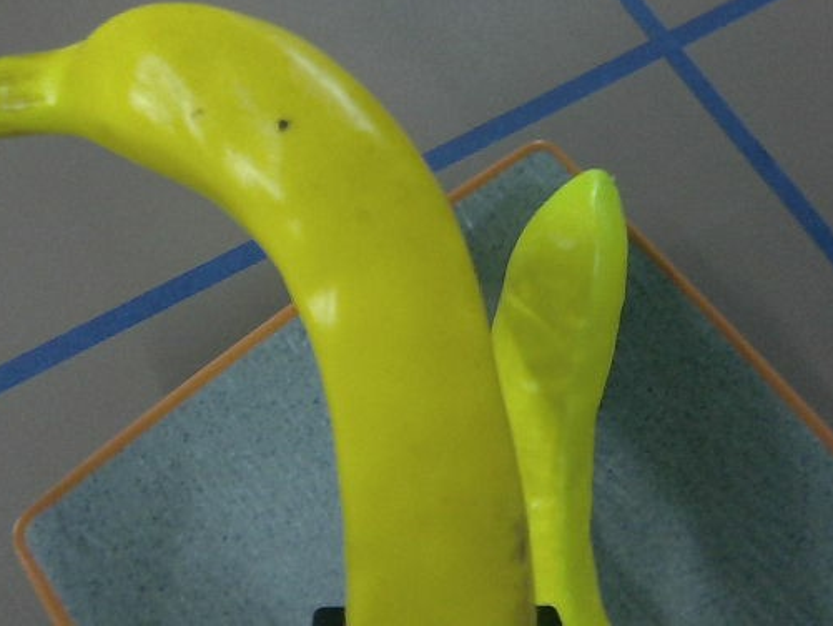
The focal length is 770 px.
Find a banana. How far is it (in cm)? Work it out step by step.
Location: (211, 97)
Endpoints: (93, 33), (528, 562)
Span in the image = sqrt((528 - 93)^2 + (562 - 33)^2) = 685 px
True span: about 12.8 cm
Distance from the camera = focal length * true span / span in the image = 770 * 12.8 / 685 = 14.4 cm
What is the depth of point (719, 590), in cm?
23.1
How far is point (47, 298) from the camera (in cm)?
30.5
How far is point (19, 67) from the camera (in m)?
0.173
